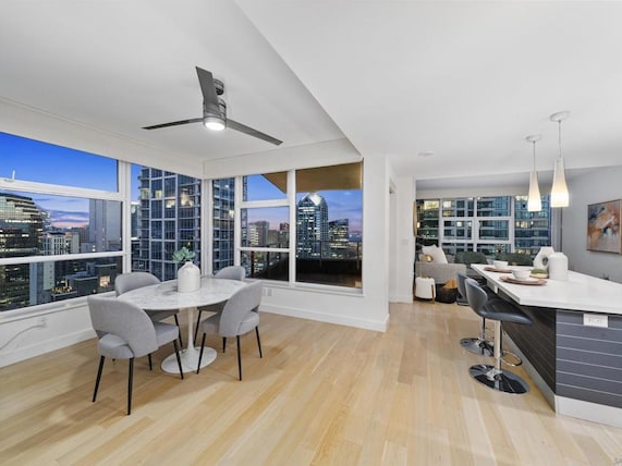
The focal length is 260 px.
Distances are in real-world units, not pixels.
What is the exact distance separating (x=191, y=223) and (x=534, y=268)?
4956 millimetres

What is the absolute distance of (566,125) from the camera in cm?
235

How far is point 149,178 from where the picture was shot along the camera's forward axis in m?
4.03

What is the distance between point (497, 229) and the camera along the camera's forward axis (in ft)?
22.5

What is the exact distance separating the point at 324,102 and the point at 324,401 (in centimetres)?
230

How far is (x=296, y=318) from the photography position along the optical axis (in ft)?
12.6

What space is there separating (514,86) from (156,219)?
461 centimetres

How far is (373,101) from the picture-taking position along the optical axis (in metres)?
1.98

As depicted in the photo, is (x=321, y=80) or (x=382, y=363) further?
(x=382, y=363)

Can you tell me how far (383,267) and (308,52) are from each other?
8.49 ft

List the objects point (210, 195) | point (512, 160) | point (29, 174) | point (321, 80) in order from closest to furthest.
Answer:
point (321, 80) < point (29, 174) < point (512, 160) < point (210, 195)

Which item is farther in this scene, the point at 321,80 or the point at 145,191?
the point at 145,191

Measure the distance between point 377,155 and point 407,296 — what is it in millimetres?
2657

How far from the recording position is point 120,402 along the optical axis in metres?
1.99

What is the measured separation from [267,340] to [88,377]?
5.30 ft

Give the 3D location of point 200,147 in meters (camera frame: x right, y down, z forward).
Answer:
(-1.64, -1.28, 3.94)

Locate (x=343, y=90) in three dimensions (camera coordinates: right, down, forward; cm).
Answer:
(24, -101, 182)

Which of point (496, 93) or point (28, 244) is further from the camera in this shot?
point (28, 244)

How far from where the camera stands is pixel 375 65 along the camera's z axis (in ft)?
5.06

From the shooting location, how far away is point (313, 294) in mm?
3800

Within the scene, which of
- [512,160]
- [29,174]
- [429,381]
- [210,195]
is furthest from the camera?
[210,195]

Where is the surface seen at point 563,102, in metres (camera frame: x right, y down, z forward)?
(1.98, -1.02, 1.94)

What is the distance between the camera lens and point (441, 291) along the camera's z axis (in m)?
4.59
